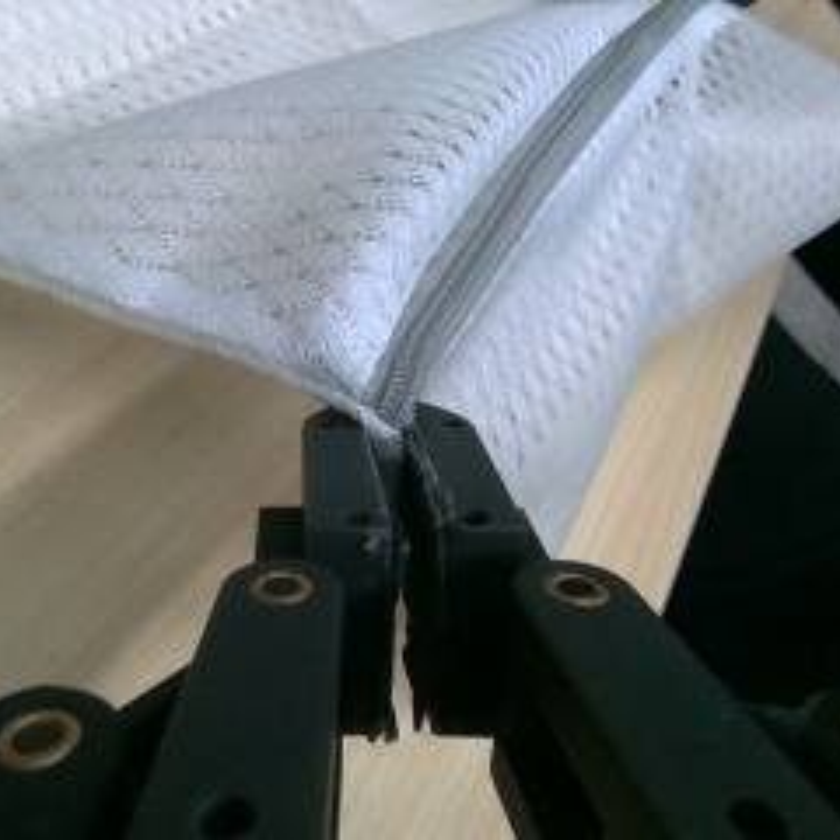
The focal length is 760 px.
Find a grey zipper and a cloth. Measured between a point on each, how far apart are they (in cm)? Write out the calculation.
Grey zipper: at (519, 211), depth ≈ 16.7 cm
Cloth: at (386, 428), depth ≈ 10.9 cm
Difference across the image ≈ 5.9 cm
Depth difference = 16.7 - 10.9 = 5.8 cm
Straight-line distance = √(difference across the image² + depth difference²) = √(5.9² + 5.8²) = 8.3 cm
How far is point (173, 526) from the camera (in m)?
0.147
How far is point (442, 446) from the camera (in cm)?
9.7
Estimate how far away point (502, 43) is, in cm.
18.0
